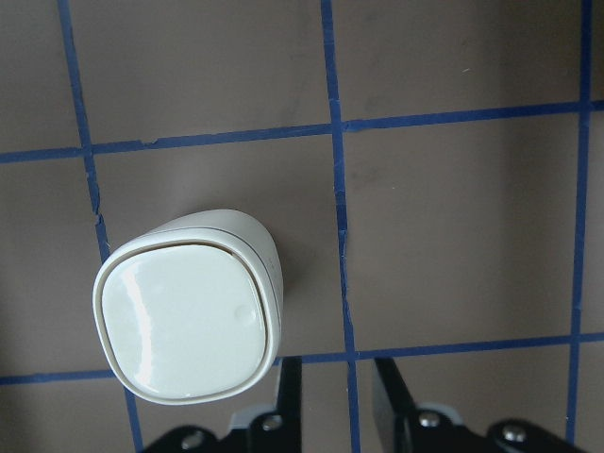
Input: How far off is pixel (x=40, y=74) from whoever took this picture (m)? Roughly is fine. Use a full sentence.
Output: In camera coordinates, pixel (x=40, y=74) has a depth of 0.41 m.
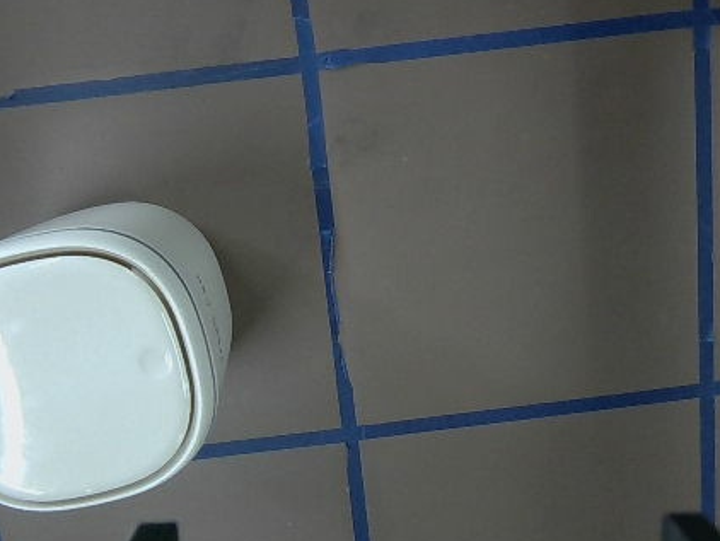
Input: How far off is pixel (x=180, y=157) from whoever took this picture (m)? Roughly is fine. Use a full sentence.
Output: In camera coordinates, pixel (x=180, y=157) has a depth of 0.48 m.
